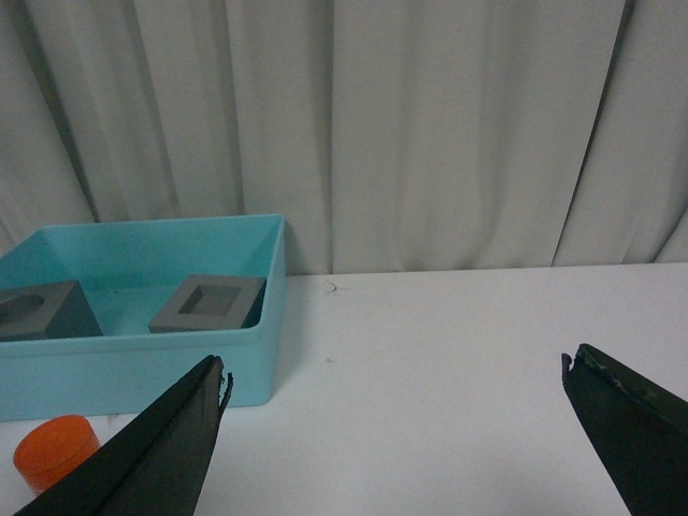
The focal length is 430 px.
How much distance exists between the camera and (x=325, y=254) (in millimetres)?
608

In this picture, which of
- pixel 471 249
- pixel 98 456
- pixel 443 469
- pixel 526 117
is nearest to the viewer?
pixel 98 456

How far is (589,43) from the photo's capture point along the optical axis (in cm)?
44.0

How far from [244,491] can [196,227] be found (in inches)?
13.20

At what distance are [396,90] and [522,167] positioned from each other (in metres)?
0.188

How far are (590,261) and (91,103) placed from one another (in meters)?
0.685

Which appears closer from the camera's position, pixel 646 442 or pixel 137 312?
pixel 646 442

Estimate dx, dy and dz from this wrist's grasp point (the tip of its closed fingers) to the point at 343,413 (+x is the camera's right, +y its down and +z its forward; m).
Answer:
(-0.009, 0.122, 0.310)

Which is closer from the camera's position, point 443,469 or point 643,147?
point 443,469

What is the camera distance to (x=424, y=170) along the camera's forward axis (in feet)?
1.751

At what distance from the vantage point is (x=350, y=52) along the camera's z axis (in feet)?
1.440

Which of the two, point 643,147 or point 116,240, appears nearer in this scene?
point 643,147

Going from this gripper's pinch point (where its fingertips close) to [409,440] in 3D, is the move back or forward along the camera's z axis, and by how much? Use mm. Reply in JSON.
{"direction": "forward", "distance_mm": 283}

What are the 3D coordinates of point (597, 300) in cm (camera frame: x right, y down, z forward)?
(32.8, 4.9, 55.3)

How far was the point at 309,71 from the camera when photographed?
0.465 metres

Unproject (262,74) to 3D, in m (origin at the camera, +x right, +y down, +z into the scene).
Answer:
(-0.089, -0.204, 0.460)

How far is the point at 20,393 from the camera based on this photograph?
0.390 metres

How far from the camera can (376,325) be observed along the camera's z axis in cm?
52.2

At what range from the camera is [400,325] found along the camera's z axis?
1.711 ft

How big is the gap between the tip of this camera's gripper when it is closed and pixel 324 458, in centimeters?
30.8

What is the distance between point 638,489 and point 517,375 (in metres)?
0.394

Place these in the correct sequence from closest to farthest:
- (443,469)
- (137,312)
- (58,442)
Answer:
(58,442) < (443,469) < (137,312)

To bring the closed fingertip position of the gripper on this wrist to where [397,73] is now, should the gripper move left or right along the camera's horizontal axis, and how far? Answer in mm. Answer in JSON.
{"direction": "right", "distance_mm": 48}

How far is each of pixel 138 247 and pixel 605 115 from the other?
0.601 m

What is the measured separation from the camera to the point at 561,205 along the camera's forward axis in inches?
21.92

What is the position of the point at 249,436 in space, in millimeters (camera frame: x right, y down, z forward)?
(-87, 159, 390)

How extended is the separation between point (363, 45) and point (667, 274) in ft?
1.716
